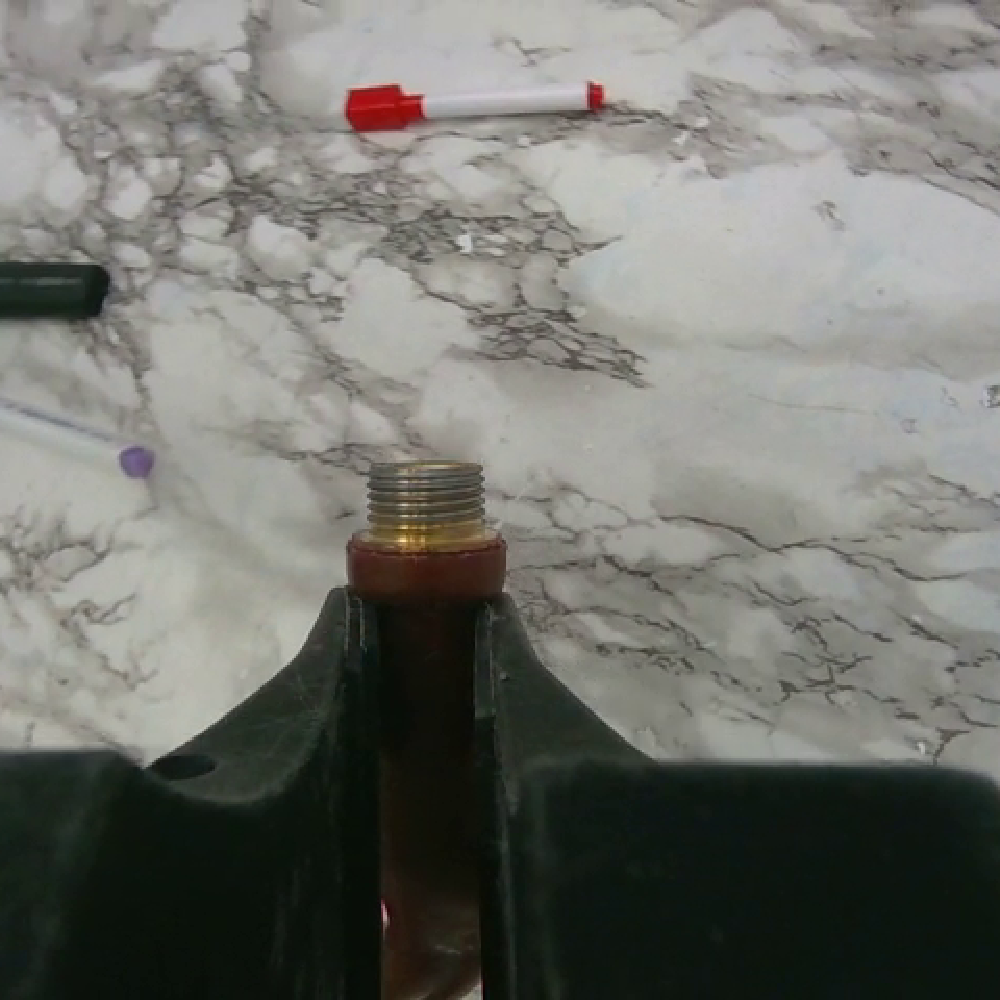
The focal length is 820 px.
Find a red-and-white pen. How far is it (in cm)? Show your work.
Pixel: (373, 109)
Edges: (344, 109), (602, 104)
Size in the image = sqrt((602 - 344)^2 + (109 - 104)^2) = 258 px
True size: about 10.4 cm
Distance from the camera = focal length * true size / size in the image = 820 * 10.4 / 258 = 33.1 cm
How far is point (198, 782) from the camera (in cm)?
6.8
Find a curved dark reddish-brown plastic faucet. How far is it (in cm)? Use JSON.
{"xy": [426, 563], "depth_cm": 12.6}
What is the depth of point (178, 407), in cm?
33.2
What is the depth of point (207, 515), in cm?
31.3
